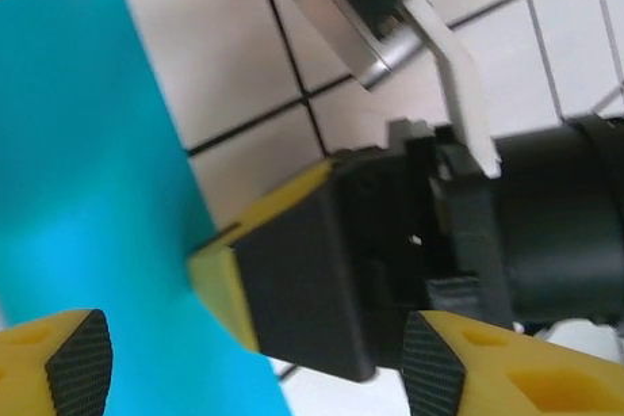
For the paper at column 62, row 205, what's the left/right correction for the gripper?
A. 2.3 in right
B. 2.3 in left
B

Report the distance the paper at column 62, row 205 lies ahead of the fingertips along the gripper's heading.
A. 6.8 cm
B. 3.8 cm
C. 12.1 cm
A

